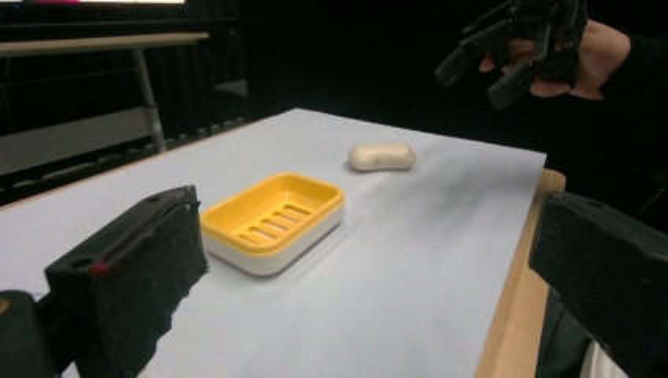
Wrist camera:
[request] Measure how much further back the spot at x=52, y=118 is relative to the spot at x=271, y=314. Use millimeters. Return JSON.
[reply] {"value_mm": 1584}
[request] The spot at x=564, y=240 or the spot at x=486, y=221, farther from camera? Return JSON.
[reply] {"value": "spot at x=486, y=221"}
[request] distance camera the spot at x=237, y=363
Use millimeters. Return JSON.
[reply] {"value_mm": 223}
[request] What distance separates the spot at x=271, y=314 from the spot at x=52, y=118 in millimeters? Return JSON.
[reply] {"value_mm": 2222}
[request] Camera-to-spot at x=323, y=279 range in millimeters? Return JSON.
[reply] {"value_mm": 292}
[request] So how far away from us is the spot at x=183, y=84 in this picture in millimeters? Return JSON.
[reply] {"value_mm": 2372}
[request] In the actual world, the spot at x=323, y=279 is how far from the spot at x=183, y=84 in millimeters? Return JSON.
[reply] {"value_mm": 2463}
